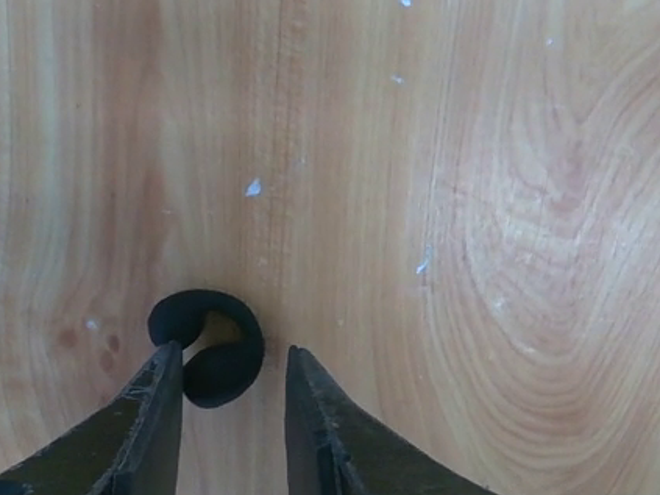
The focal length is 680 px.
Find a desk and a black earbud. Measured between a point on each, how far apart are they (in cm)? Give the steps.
Desk: pixel (584, 210), depth ≈ 13.8 cm
Black earbud: pixel (223, 380), depth ≈ 15.3 cm
Gap in the image plane ≈ 8.3 cm
Depth gap = 15.3 − 13.8 = 1.5 cm
Total distance = √(gap in the image plane² + depth gap²) = √(8.3² + 1.5²) = 8.4 cm
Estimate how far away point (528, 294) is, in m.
0.14
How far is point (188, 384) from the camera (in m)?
0.15
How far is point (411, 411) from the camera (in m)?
0.16
